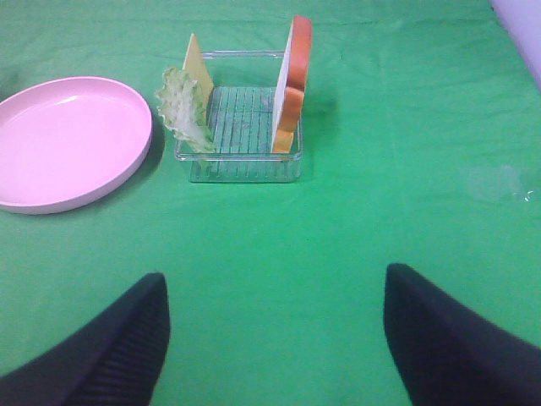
Operator: How far must I push the gripper forward so the fingertips line up with the lettuce?
Robot: Around 34.0 centimetres
Operator: Work out where to send the fingers, relative to themselves, to reach the bread slice @ (288, 96).
Robot: Right: 2.5 centimetres, up: 0.7 centimetres, forward: 31.8 centimetres
Operator: Must the end effector translate rightward to align with the lettuce? (Y/N)
Robot: N
